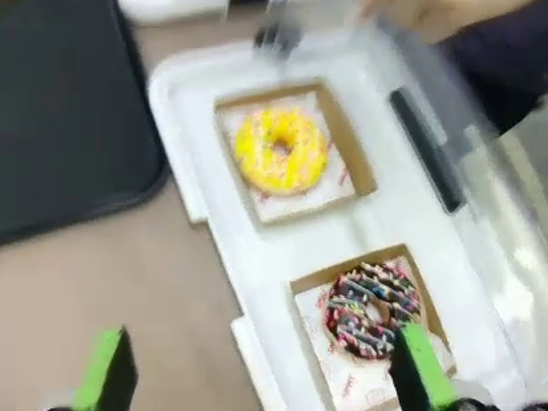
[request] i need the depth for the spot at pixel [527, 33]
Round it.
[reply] Approx. 57 centimetres.
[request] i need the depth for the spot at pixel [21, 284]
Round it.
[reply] Approx. 40 centimetres.
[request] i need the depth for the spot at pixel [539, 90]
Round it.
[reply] Approx. 66 centimetres.
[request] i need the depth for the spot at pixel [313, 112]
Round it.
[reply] Approx. 52 centimetres.
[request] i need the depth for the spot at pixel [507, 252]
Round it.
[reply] Approx. 31 centimetres.
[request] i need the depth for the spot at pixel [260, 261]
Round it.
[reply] Approx. 46 centimetres.
